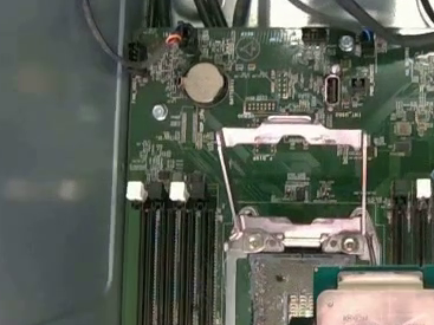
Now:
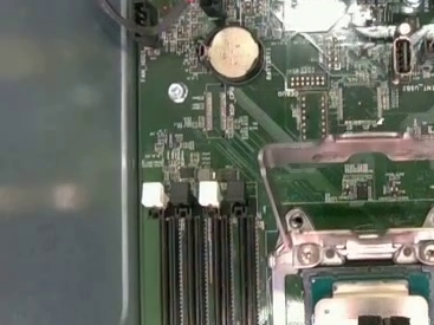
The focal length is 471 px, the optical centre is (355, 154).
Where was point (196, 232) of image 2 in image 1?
[169, 221]
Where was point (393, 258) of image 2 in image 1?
[321, 247]
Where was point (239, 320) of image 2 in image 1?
[199, 293]
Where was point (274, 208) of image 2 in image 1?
[231, 205]
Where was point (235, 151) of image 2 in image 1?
[203, 160]
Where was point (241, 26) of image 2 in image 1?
[211, 62]
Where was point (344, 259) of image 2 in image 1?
[283, 247]
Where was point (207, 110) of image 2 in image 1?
[182, 127]
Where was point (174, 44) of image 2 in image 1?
[159, 74]
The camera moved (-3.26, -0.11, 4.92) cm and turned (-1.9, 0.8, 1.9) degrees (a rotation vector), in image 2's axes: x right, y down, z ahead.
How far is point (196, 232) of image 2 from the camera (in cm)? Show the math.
Same point in image 1: (169, 221)
Lens distortion: small
Without the rotation = (169, 221) rotated by (1.9, -0.8, -1.9) degrees = (164, 212)
Disparity in x = 164 - 196 = -32 px
Pixels from centre = 164 - 355 = -191 px
Depth = (focal length · move right - pixels from centre · move ahead) / disparity = (471 · (-3.26) - (-191) · 4.92) / (-32) = (-1535.46 - (-939.72)) / (-32) = -595.74 / (-32) = 18.6 cm
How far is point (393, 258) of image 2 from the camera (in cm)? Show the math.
Same point in image 1: (321, 247)
Lens distortion: small
Without the rotation = (321, 247) rotated by (1.9, -0.8, -1.9) degrees = (317, 232)
Disparity in x = 317 - 393 = -76 px
Pixels from centre = 317 - 355 = -38 px
Depth = (focal length · move right - pixels from centre · move ahead) / disparity = (471 · (-3.26) - (-38) · 4.92) / (-76) = (-1535.46 - (-186.96)) / (-76) = -1348.5 / (-76) = 17.7 cm
